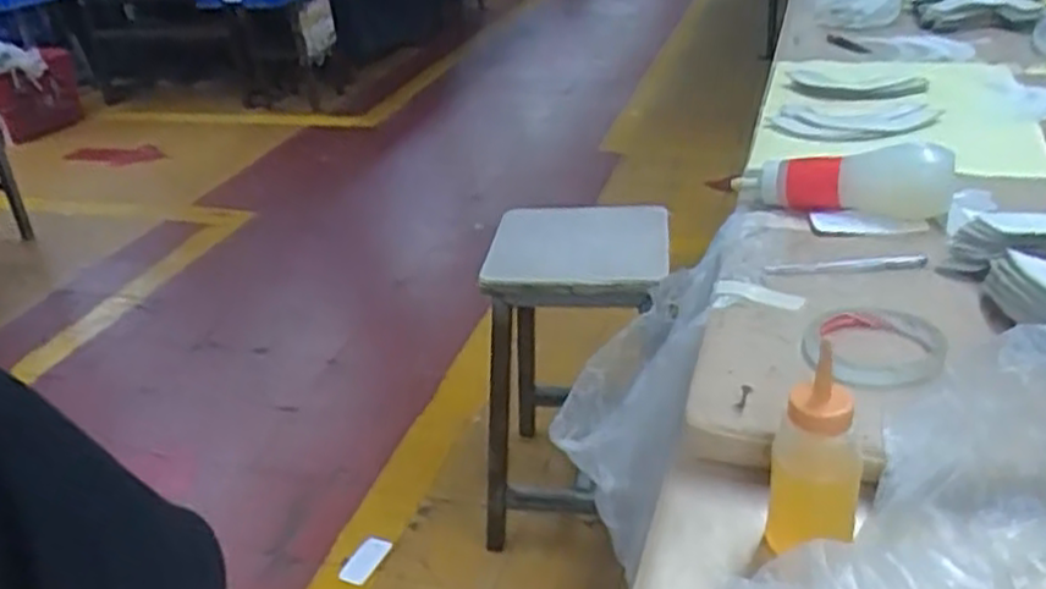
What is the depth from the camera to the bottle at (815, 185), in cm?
90.1
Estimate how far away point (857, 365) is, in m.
0.66
